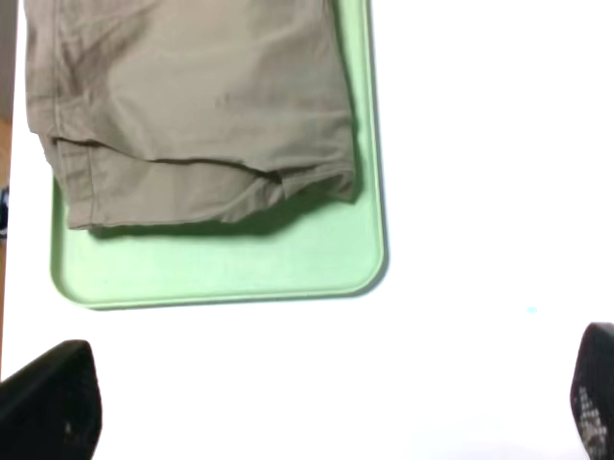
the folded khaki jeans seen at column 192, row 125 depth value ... 42.4 cm
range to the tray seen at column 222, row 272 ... 46.0 cm
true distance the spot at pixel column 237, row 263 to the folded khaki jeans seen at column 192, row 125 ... 11.3 cm
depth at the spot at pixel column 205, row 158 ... 42.0 cm
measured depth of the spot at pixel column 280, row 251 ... 46.2 cm
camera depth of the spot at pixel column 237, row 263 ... 46.1 cm
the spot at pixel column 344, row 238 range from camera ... 46.3 cm
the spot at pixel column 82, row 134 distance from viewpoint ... 42.9 cm
